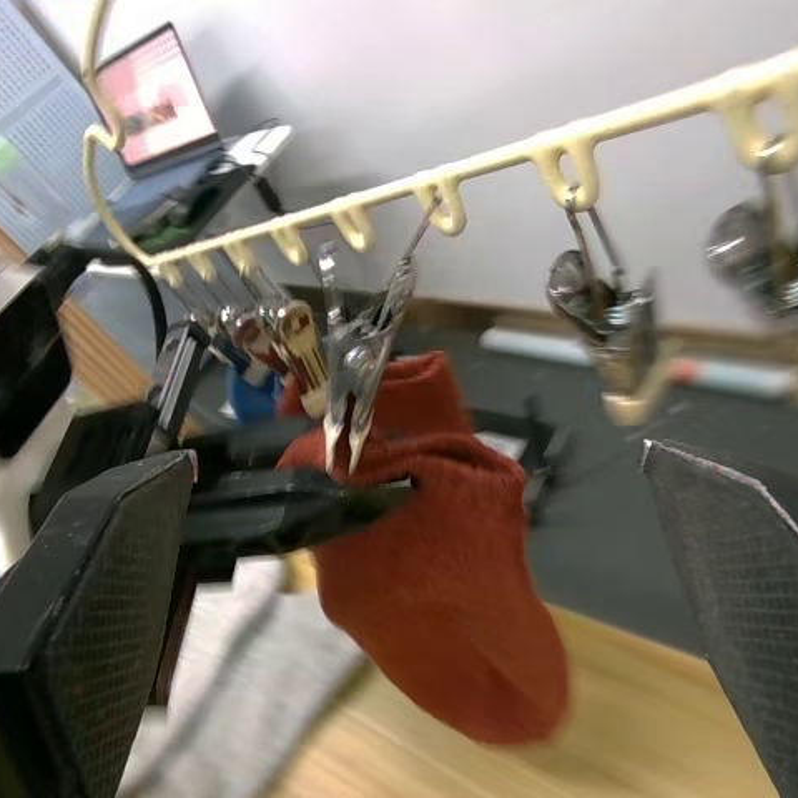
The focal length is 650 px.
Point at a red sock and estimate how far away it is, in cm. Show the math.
Position in the image: (428, 589)
Endpoints: (319, 584), (523, 537)
Apparent span = √((523 - 319)² + (584 - 537)²) = 209 px
Physical span ≈ 6.7 cm
Depth = focal length × physical span / apparent span = 650 × 6.7 / 209 = 20.8 cm
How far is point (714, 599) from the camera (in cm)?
8.6
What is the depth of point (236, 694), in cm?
40.2
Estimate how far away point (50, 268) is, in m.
0.199
